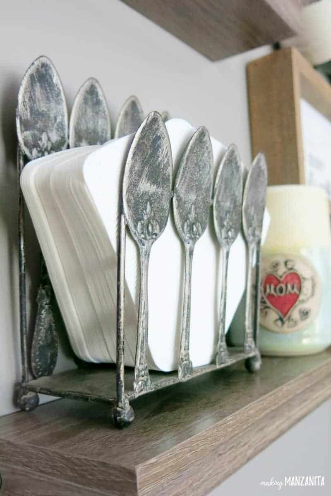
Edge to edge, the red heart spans 27 mm.
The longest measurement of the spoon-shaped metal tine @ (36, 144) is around 180 mm.
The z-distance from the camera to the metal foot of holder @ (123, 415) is 361 mm.
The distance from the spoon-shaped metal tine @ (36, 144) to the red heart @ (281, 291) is 216 mm.
